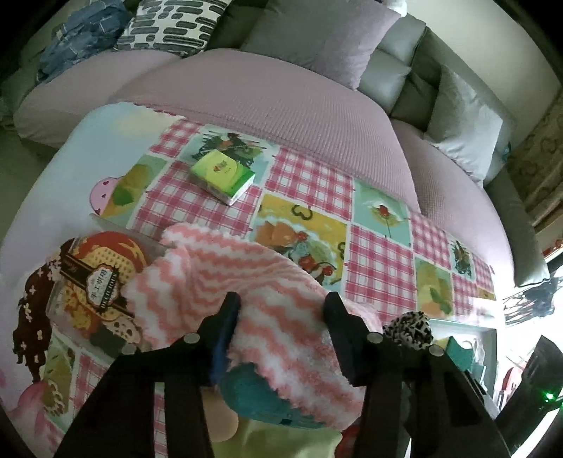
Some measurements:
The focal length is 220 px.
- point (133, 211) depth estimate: 19.7 centimeters.
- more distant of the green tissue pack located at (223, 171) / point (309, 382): The green tissue pack located at (223, 171).
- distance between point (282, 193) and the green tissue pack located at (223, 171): 7.9 centimeters.
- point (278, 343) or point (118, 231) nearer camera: Point (278, 343).
